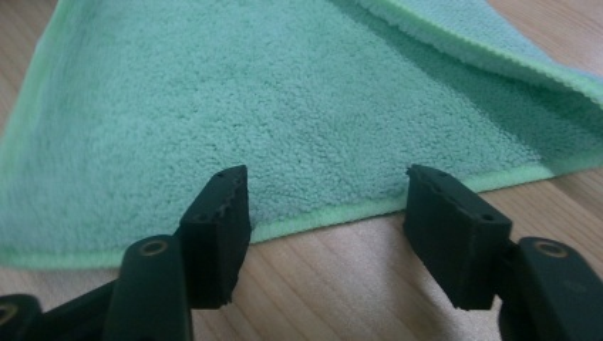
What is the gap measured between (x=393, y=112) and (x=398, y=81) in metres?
0.017

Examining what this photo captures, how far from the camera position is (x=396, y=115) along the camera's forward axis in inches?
4.35

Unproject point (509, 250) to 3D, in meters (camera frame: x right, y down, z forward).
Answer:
(0.045, 0.017, 0.065)

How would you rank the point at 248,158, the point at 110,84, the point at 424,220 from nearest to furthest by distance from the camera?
1. the point at 424,220
2. the point at 248,158
3. the point at 110,84

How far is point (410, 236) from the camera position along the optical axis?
3.94 inches

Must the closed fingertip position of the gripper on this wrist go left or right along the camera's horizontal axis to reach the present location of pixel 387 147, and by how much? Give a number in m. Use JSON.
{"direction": "right", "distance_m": 0.020}

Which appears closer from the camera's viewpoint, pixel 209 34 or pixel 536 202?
pixel 536 202

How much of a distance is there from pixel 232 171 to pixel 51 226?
0.201ft

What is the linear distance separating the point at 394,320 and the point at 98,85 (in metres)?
0.142

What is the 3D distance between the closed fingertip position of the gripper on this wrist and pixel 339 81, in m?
0.045

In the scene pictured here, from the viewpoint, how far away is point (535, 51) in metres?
0.137

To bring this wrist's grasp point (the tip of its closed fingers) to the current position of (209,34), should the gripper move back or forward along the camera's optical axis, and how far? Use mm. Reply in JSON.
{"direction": "forward", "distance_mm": 28}

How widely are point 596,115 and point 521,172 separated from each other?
0.093 feet

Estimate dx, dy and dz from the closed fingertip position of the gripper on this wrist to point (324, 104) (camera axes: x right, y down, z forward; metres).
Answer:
(0.000, -0.033, 0.002)

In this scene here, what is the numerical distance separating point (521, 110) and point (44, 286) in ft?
0.564

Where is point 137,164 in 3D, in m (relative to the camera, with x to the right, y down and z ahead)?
(-0.056, -0.002, 0.105)

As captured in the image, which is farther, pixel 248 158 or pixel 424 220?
pixel 248 158

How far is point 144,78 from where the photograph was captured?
12.8 centimetres

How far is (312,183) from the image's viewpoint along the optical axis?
9.9cm

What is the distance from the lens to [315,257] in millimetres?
105

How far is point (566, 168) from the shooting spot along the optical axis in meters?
0.112

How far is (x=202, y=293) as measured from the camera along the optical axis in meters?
0.067

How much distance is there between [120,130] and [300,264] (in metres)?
0.082

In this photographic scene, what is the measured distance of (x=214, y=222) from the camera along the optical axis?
0.067 metres

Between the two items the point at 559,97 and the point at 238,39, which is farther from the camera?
the point at 238,39

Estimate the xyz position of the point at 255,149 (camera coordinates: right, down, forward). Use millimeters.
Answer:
(-15, -7, 106)

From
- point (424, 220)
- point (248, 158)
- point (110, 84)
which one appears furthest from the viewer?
point (110, 84)
